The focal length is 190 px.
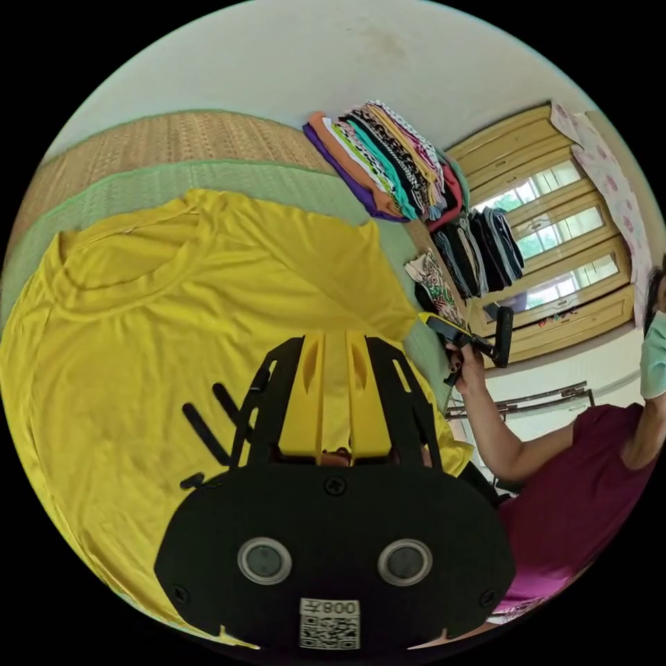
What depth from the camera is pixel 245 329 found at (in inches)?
10.02

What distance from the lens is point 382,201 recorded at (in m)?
0.58

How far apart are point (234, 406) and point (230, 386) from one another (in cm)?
2.7

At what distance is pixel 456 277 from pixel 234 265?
51.12 inches

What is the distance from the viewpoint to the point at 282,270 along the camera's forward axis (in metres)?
0.32

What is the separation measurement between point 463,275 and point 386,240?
2.595ft

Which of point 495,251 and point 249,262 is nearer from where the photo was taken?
point 249,262

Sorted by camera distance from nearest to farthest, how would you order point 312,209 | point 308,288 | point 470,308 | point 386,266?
point 308,288
point 312,209
point 386,266
point 470,308

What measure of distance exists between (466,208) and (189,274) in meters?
1.54

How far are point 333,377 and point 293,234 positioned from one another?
0.28 m

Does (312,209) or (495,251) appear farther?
(495,251)

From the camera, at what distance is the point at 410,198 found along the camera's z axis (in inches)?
23.63

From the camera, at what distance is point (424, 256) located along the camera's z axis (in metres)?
0.73

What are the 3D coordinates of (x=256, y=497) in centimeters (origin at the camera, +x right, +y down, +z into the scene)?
(-2.3, 4.6, 4.2)

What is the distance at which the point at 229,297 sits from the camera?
249mm

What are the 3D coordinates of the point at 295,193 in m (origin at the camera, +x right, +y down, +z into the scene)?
(-0.102, -0.355, 0.397)

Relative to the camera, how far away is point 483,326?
1.63 meters

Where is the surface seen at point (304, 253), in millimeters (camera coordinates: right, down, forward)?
(-64, -165, 358)

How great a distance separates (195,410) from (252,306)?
0.16 metres

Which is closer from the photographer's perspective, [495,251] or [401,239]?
[401,239]

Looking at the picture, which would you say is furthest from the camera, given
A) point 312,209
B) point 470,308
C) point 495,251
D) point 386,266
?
point 470,308

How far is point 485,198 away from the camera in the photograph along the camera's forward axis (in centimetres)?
109.2

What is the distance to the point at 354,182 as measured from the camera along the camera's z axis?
570mm
